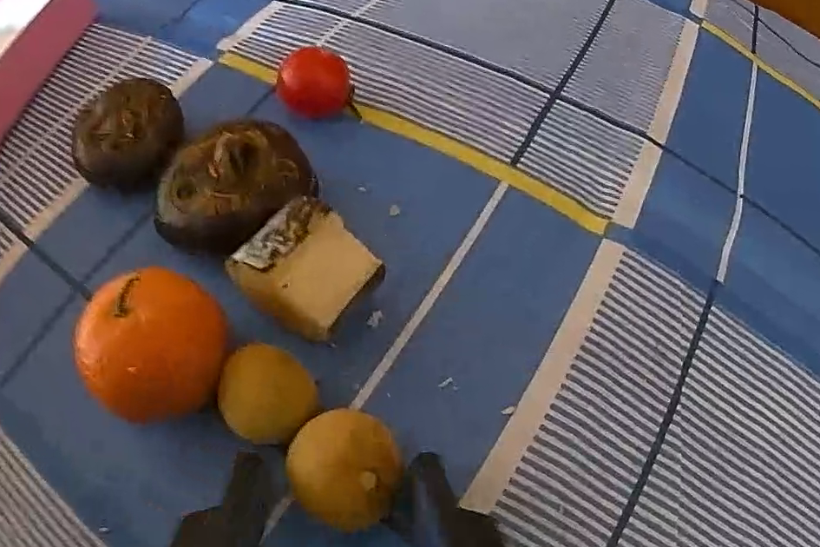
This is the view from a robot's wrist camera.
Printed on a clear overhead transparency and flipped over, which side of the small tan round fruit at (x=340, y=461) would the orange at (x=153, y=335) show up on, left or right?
right
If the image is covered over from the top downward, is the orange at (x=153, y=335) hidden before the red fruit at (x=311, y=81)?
no
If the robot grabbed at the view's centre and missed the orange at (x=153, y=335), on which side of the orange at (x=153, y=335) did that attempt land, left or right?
right
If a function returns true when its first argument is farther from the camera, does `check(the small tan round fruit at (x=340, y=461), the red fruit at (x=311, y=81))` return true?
no
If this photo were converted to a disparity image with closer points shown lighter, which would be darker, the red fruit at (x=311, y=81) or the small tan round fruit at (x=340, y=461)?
the red fruit
